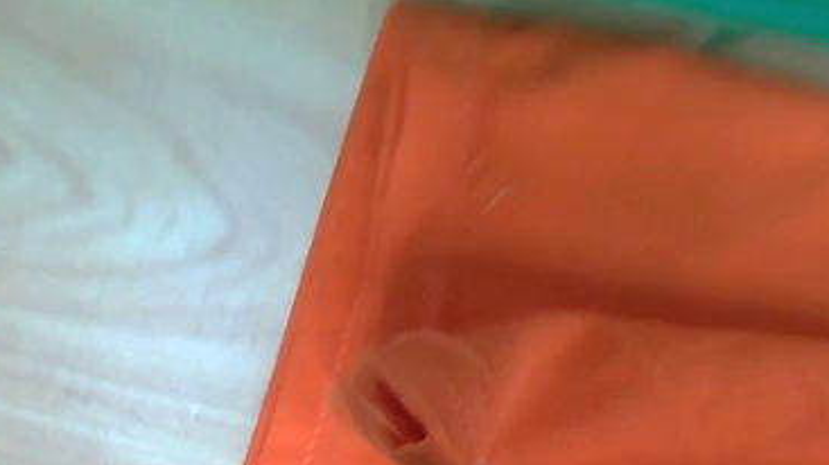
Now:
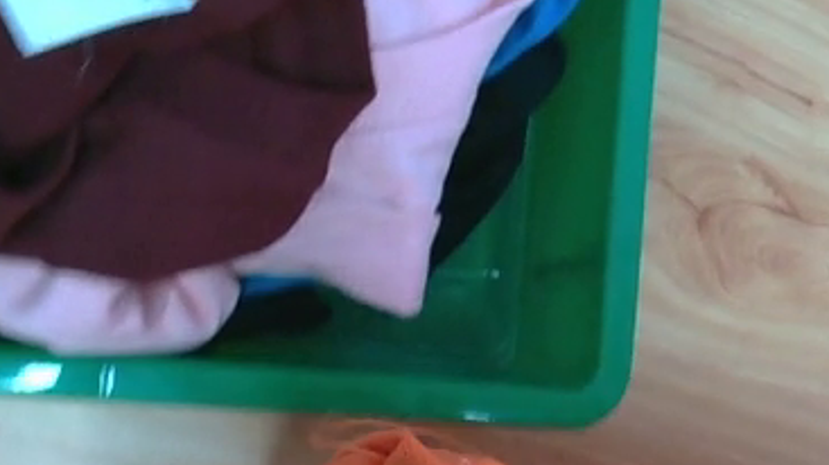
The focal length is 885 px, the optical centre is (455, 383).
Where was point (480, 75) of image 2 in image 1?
out of view
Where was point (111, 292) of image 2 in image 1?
out of view
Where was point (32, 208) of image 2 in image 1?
out of view
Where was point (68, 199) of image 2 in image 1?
out of view
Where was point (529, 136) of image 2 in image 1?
out of view
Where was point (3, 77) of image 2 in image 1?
out of view
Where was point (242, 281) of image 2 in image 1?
out of view
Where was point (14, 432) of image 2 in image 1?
[156, 47]
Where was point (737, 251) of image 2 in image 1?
out of view
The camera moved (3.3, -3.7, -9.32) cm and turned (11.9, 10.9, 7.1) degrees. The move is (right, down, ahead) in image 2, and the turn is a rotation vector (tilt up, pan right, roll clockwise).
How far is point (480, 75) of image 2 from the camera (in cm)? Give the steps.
Match in image 1: out of view, so can't triangulate
Depth by eye ≈ 23.5 cm
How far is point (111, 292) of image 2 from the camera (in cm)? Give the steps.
Match in image 1: out of view, so can't triangulate
Depth by eye ≈ 19.4 cm
